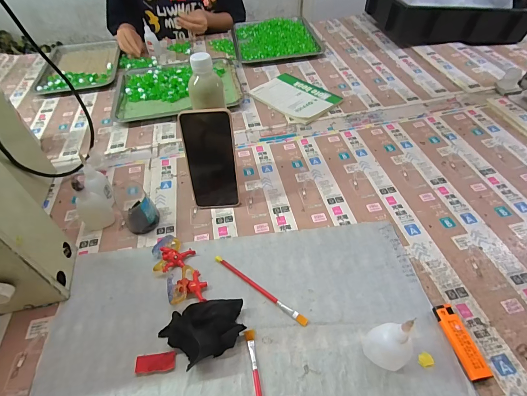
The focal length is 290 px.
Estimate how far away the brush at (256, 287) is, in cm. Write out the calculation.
Opposite edges: (216, 256), (307, 324)
Physical size across the line of sight ≈ 15.5 cm
Apparent size = √((307 − 216)² + (324 − 256)²) = 114 px
Depth = focal length × physical size ÷ apparent size = 290 × 15.5 ÷ 114 = 39.4 cm
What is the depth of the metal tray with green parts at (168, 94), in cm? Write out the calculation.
Opposite edges: (113, 98), (238, 79)
Physical size across the line of sight ≈ 32.9 cm
Apparent size = √((238 − 113)² + (98 − 79)²) = 126 px
Depth = focal length × physical size ÷ apparent size = 290 × 32.9 ÷ 126 = 75.7 cm
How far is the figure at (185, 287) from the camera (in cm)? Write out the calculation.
Opposite edges: (167, 285), (208, 285)
Physical size across the line of sight ≈ 5.5 cm
Apparent size = 208 − 167 = 41 px
Depth = focal length × physical size ÷ apparent size = 290 × 5.5 ÷ 41 = 38.9 cm
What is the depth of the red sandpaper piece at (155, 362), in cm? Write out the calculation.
Opposite edges: (135, 366), (175, 360)
Physical size across the line of sight ≈ 4.7 cm
Apparent size = √((175 − 135)² + (366 − 360)²) = 40 px
Depth = focal length × physical size ÷ apparent size = 290 × 4.7 ÷ 40 = 34.1 cm
